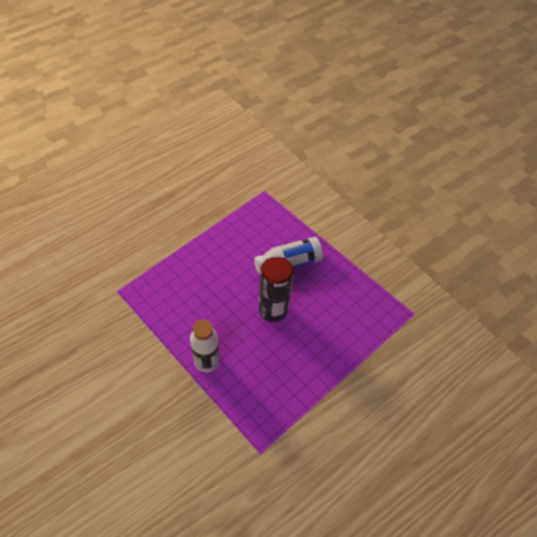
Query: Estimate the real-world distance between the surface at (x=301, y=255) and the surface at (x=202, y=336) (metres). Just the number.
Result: 0.27
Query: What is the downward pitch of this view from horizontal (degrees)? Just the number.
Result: 56
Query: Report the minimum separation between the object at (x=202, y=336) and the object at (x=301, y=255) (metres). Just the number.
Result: 0.17
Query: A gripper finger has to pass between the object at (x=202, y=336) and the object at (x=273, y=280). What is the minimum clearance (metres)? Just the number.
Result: 0.10
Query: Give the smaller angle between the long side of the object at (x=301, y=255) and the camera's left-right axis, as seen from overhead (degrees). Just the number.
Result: 20
